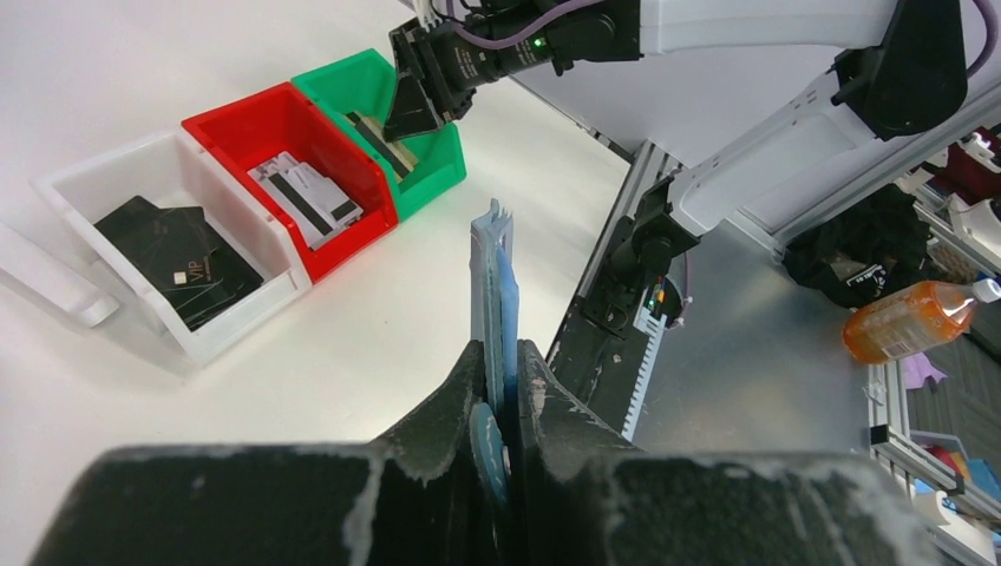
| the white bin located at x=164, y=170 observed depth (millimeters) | 467 |
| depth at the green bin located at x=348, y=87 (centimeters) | 59.6 |
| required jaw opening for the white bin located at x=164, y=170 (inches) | 4.7 |
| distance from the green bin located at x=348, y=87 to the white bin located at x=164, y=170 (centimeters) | 22.2 |
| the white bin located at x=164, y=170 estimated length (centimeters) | 18.7 |
